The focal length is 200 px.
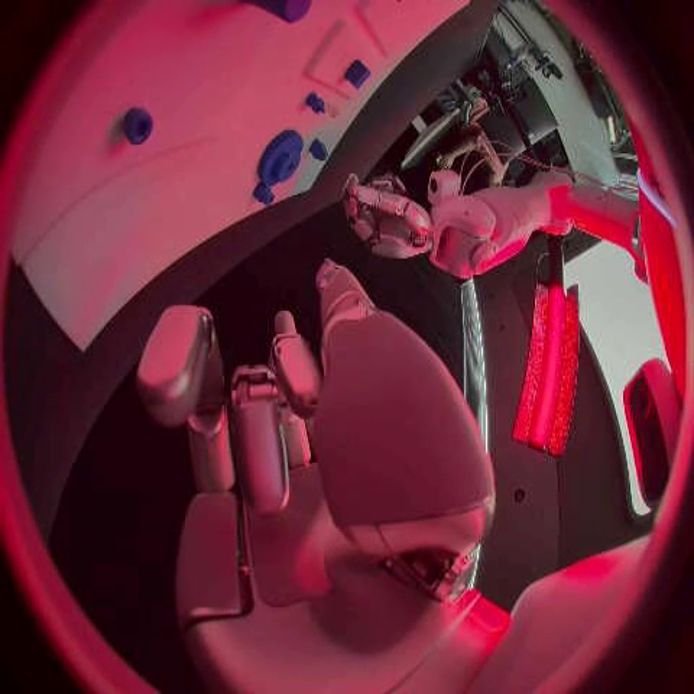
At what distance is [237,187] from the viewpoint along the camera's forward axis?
0.537 feet

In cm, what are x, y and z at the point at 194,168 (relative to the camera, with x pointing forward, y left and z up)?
(9.9, 11.3, 10.9)

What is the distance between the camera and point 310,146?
0.697 ft

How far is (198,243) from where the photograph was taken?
171 mm

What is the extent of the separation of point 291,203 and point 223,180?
0.224 m

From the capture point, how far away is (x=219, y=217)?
0.173 metres

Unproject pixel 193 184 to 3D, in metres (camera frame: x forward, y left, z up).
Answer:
(0.108, 0.120, 0.105)

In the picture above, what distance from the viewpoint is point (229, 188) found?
153 mm

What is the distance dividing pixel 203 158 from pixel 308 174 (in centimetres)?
22.4

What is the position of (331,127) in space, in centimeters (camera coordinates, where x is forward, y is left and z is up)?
(21.1, 1.5, 25.0)

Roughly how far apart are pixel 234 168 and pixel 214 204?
36 mm

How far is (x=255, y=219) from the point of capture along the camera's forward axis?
0.268m

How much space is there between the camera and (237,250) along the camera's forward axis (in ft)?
0.949

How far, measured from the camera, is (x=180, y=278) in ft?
0.615

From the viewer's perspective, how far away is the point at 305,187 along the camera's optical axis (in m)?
0.314
